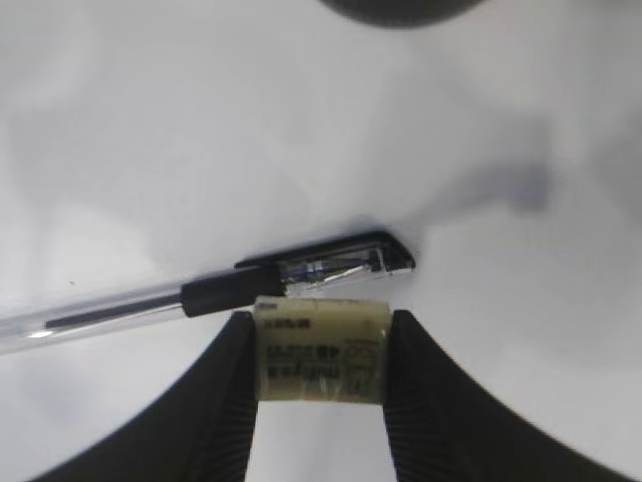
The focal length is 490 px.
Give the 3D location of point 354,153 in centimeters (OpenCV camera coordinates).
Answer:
(0.9, -2.0, 14.1)

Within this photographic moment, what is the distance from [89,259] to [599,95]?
15.4 centimetres

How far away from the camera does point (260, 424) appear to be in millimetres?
158

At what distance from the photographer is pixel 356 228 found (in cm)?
14.5

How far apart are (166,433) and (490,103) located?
0.374ft

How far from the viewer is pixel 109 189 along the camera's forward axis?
0.483 ft

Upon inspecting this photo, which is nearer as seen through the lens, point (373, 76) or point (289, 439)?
point (373, 76)

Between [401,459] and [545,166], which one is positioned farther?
[545,166]

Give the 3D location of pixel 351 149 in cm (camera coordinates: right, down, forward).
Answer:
(0.8, -2.1, 14.1)

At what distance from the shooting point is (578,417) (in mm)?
152

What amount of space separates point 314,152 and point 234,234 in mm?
34

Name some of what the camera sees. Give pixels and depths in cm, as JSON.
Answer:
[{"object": "eraser", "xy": [321, 349], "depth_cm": 10.7}]

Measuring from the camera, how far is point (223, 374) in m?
0.09

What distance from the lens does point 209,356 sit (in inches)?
3.70

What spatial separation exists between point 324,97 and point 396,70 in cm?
2.1

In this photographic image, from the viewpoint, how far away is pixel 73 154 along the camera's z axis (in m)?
0.15

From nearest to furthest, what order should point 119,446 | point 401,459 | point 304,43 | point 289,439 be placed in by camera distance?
point 119,446 → point 401,459 → point 304,43 → point 289,439

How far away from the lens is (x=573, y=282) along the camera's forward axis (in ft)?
0.47
